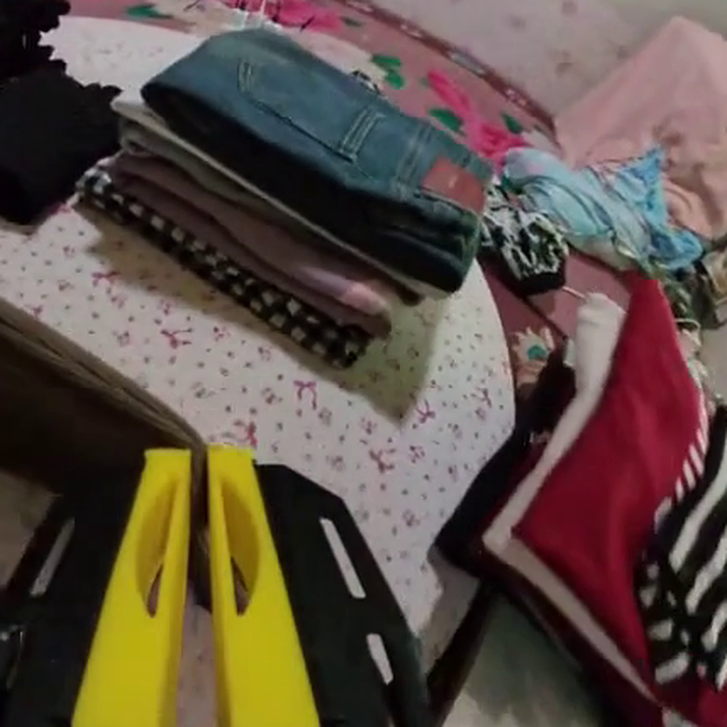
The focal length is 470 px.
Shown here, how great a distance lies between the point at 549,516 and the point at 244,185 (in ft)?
1.152

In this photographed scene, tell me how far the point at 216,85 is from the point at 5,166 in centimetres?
22.2

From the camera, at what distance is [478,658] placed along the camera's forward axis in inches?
14.34

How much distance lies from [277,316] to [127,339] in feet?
0.494

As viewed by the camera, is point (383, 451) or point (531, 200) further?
point (531, 200)

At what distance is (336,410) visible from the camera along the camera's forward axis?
0.460m

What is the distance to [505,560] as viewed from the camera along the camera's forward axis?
322mm

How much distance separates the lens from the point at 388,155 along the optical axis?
0.457 m

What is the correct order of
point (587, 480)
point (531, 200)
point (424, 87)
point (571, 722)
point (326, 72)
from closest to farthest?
point (587, 480) < point (571, 722) < point (326, 72) < point (531, 200) < point (424, 87)

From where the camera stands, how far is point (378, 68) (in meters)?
1.346

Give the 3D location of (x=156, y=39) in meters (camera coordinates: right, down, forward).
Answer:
(-0.325, -0.635, 0.750)

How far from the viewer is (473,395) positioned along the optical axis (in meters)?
0.572

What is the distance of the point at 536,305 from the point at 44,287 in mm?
815

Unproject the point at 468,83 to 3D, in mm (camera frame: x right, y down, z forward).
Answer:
(456, -1030, 1685)

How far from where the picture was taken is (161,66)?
68.7 cm

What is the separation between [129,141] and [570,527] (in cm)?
47.2

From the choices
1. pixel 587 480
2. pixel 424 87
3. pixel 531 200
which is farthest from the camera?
pixel 424 87

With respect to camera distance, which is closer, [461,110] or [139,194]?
[139,194]

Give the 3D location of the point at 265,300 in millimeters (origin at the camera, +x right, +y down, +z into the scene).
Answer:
(-95, -64, 468)

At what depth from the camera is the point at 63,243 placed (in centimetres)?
41.2

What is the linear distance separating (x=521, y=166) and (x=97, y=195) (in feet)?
3.529

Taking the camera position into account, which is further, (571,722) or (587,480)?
(571,722)

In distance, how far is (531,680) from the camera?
37.8 cm
